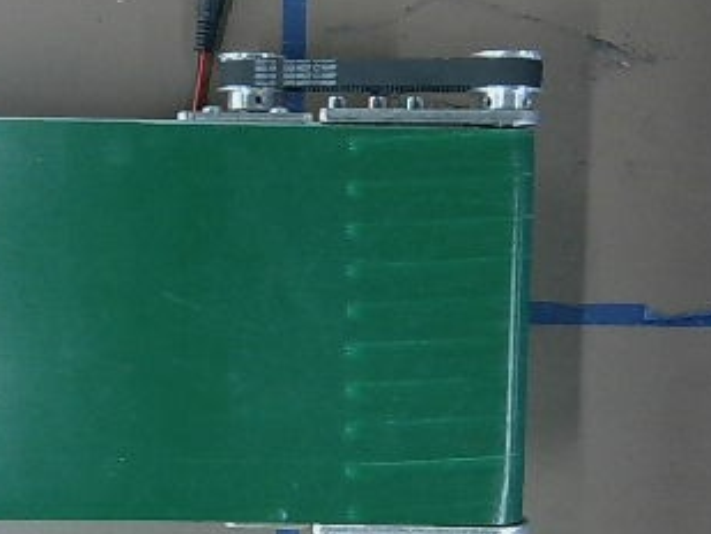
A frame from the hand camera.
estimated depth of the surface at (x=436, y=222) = 15.5 in.
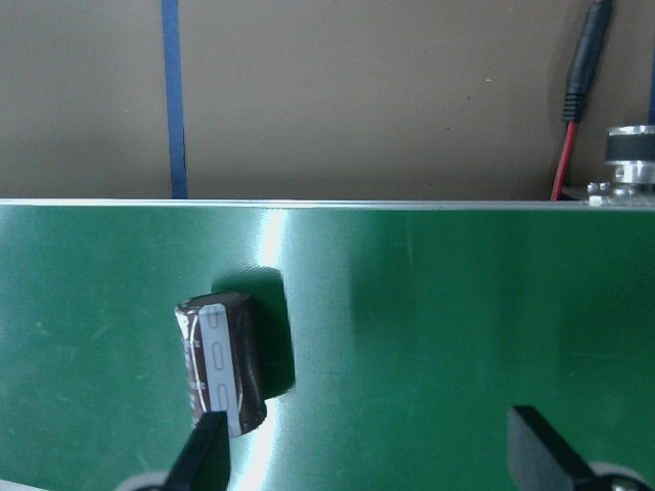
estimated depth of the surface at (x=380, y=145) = 9.5 in.
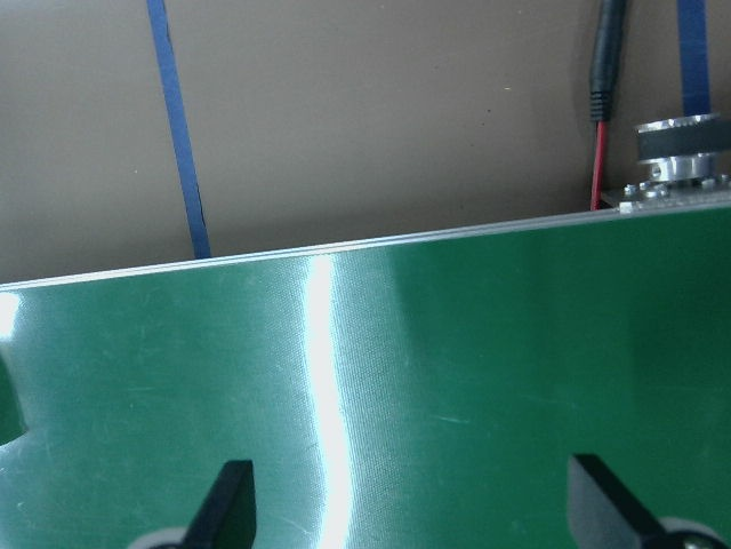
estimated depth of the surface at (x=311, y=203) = 10.6 in.
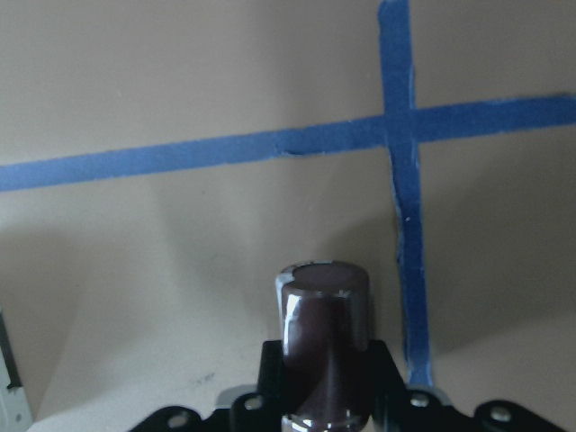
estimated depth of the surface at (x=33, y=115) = 6.0 in.
